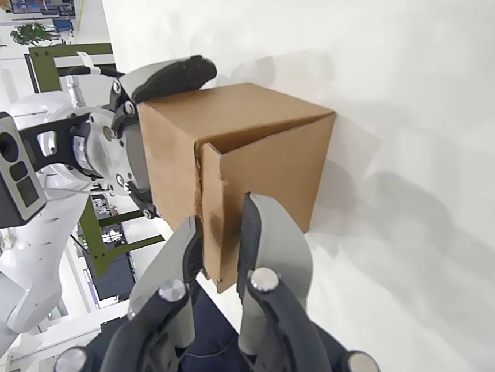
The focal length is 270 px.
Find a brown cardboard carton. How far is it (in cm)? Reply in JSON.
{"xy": [219, 144], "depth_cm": 11.9}
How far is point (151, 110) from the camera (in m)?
0.147
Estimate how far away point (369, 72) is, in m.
0.116
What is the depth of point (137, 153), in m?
0.200
